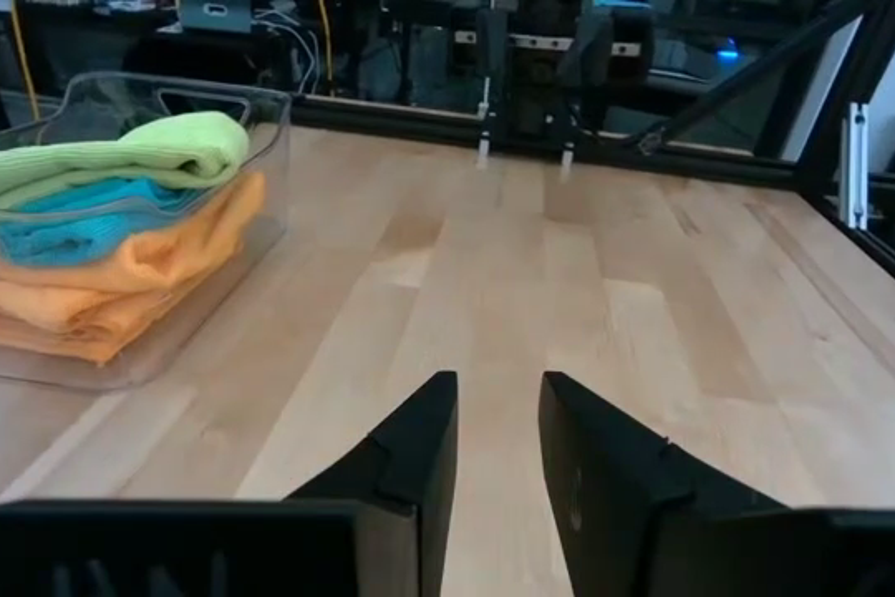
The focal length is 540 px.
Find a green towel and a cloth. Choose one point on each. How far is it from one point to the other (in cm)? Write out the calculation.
Green towel: at (186, 150), depth ≈ 28.3 cm
Cloth: at (68, 241), depth ≈ 27.3 cm
Difference across the image ≈ 7.5 cm
Depth difference = 28.3 - 27.3 = 1.0 cm
Straight-line distance = √(difference across the image² + depth difference²) = √(7.5² + 1.0²) = 7.6 cm
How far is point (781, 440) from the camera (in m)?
0.29
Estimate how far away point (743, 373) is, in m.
0.34
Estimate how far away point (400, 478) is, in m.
0.06
